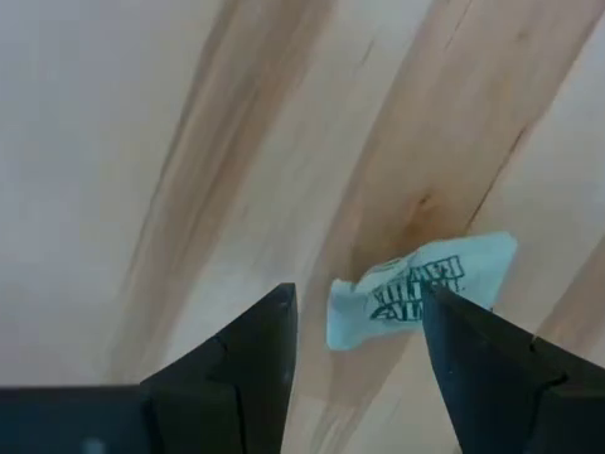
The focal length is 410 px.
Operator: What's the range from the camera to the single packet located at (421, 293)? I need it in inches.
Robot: 4.4
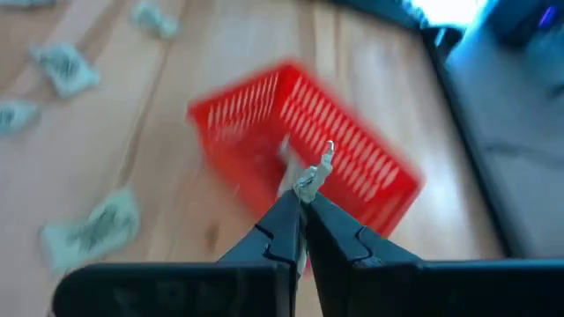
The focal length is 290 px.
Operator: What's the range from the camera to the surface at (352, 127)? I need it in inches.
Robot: 9.3
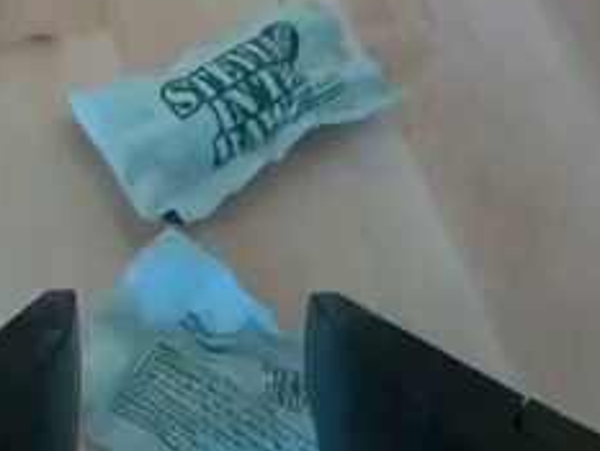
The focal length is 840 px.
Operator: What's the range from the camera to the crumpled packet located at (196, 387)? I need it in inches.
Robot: 4.6
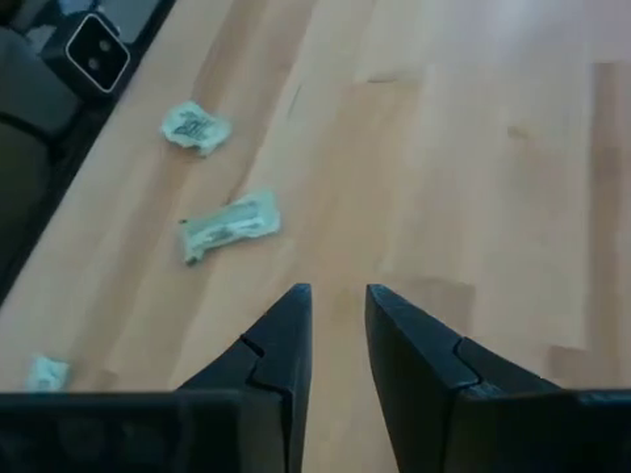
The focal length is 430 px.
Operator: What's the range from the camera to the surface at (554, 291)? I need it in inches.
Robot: 7.1
